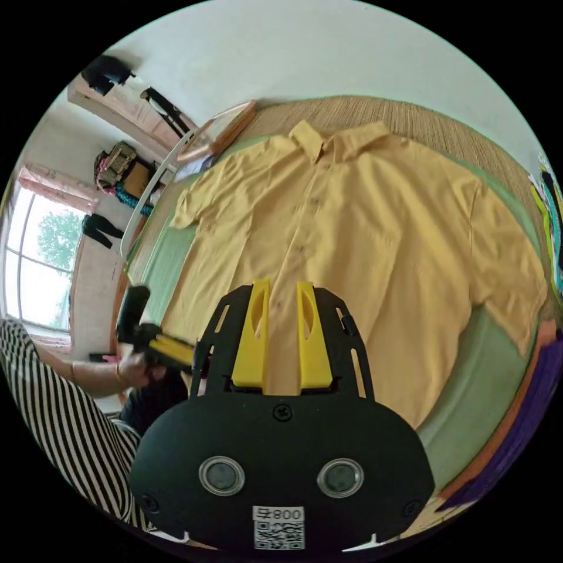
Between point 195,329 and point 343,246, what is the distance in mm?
358

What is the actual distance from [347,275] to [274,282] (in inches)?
4.88

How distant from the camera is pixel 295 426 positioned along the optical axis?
4.1 centimetres

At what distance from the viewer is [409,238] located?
21.3 centimetres

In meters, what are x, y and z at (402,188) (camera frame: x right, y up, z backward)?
(0.221, 0.181, -0.228)

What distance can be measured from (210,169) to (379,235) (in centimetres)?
64.1

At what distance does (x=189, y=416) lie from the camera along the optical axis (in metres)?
0.040

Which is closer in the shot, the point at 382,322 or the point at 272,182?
the point at 382,322

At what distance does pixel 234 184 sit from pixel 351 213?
0.328 metres

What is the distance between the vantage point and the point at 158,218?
612 millimetres

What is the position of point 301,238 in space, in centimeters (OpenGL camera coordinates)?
(3.1, 8.6, -28.8)

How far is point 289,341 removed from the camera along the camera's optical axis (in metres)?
0.257

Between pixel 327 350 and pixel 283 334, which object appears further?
pixel 283 334

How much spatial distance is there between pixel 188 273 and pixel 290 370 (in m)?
0.353

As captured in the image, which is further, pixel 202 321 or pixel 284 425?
pixel 202 321

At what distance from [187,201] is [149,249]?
29.4cm

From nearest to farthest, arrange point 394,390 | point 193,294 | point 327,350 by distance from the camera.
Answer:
point 327,350 → point 394,390 → point 193,294

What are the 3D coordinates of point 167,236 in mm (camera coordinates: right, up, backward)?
(-439, 186, -516)

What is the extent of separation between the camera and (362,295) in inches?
8.95

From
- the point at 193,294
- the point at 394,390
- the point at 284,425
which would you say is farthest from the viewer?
the point at 193,294

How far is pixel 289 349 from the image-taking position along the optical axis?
25.3 centimetres

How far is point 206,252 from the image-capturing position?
1.276ft

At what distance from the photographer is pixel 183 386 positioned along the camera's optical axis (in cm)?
31.3
